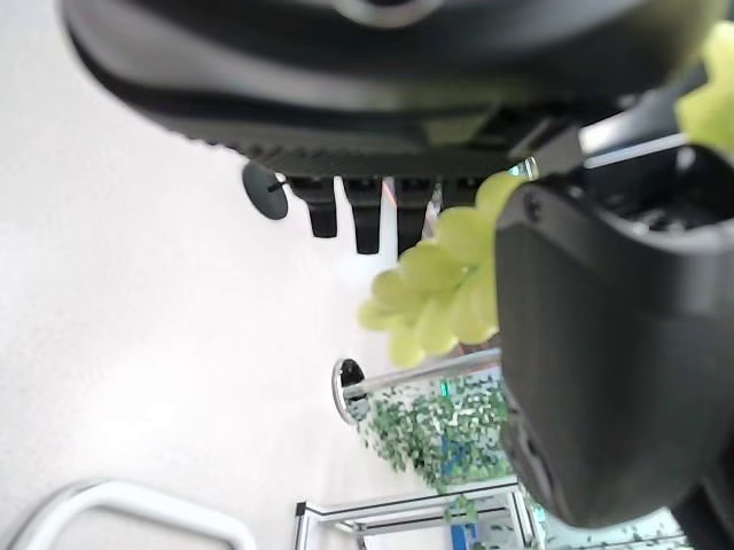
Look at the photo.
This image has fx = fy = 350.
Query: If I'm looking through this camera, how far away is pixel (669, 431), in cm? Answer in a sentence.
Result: Pixel (669, 431) has a depth from the camera of 8.6cm.
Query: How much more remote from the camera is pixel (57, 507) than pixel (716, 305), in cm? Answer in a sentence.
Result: The depth of pixel (57, 507) exceeds that of pixel (716, 305) by 47.1cm.
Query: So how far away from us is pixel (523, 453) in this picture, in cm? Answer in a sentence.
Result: From the lens, pixel (523, 453) is about 12.0cm away.
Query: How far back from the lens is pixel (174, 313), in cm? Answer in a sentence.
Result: As far as I can tell, pixel (174, 313) is 88.0cm from the camera.
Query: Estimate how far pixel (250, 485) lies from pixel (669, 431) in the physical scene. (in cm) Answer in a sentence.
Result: The Euclidean distance from pixel (669, 431) to pixel (250, 485) measures 107.6cm.
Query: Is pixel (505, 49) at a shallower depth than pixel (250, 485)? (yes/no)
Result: Yes.
